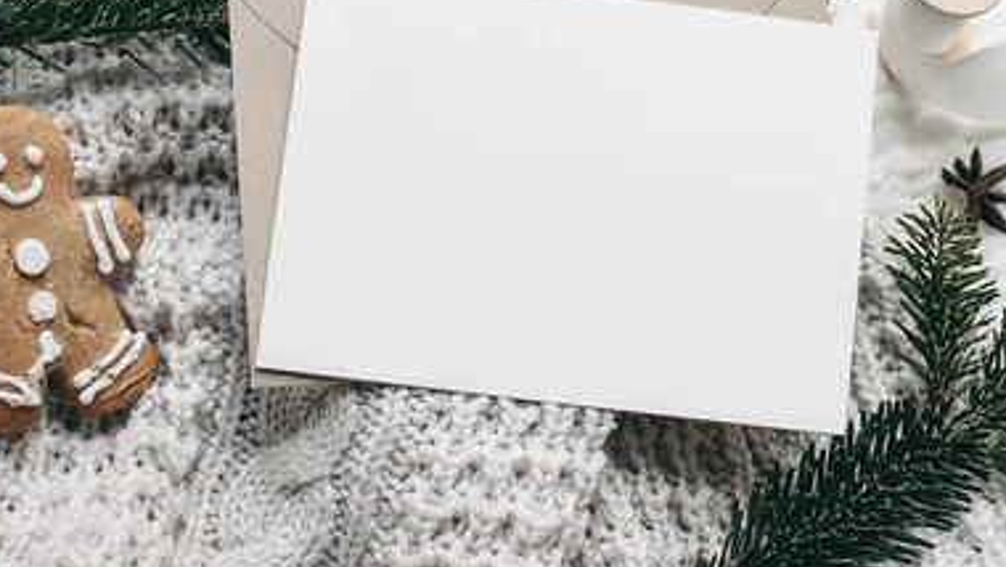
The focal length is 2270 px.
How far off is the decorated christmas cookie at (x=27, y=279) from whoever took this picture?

The camera is 64.3 centimeters from the decorated christmas cookie at (x=27, y=279).

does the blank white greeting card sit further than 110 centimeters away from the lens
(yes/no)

No.

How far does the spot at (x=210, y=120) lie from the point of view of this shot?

The spot at (x=210, y=120) sits about 68.9 centimeters away.

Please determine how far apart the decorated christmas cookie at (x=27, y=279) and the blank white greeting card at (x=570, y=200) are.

About 15.8 centimeters apart.

